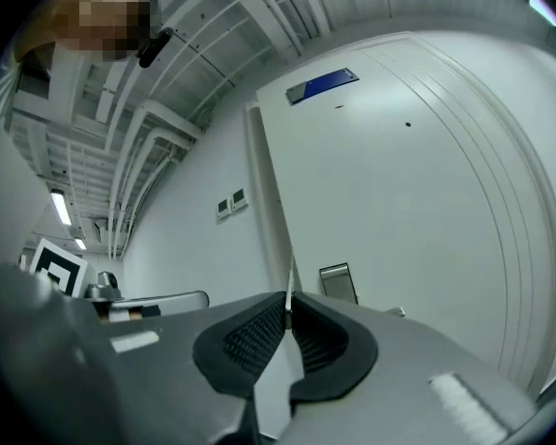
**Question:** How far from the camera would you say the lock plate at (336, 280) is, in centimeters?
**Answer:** 31.3

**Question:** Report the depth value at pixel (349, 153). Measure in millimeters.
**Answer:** 346

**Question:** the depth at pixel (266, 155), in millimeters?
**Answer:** 565

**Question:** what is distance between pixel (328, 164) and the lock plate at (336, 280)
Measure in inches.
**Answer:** 11.8

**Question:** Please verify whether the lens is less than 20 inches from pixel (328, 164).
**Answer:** Yes.

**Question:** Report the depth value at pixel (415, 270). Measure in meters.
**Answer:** 0.238

